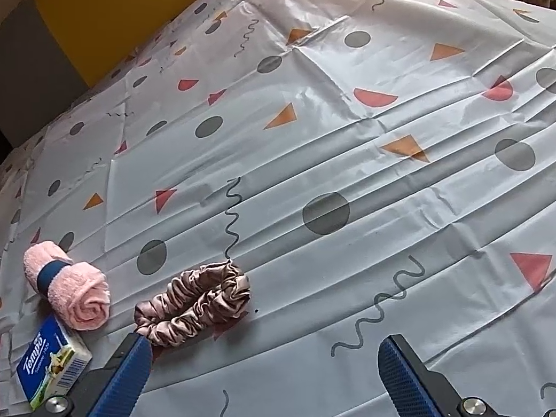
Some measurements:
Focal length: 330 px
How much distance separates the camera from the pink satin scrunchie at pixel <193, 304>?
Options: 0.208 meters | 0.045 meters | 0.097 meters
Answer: 0.208 meters
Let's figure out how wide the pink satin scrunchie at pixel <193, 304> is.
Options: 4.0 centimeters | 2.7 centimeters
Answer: 4.0 centimeters
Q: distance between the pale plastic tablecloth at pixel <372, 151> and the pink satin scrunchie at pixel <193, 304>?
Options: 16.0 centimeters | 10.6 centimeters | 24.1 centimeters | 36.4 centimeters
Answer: 16.0 centimeters
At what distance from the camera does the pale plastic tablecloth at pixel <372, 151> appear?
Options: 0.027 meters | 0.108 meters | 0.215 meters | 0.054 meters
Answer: 0.215 meters
